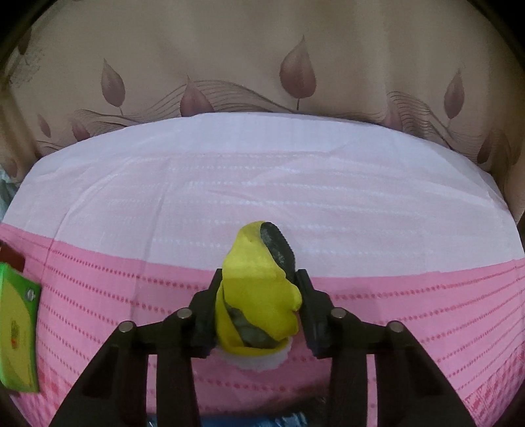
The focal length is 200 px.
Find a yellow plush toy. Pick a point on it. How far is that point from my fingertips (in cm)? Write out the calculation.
Where the fingertips would meet: pixel (263, 280), depth ~ 12.9 cm
Yellow plush toy: pixel (258, 301), depth ~ 8.5 cm
Forward = object depth - fingertip depth = 8.5 - 12.9 = -4.4 cm
Right of the fingertips ~ -0.3 cm
Down from the fingertips ~ -0.2 cm
Distance = sqrt(forward**2 + right**2 + down**2) = sqrt((-4.4)**2 + (-0.3)**2 + (-0.2)**2) = 4.4 cm
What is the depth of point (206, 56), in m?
0.179
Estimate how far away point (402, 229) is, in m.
0.153
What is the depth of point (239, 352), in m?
0.078
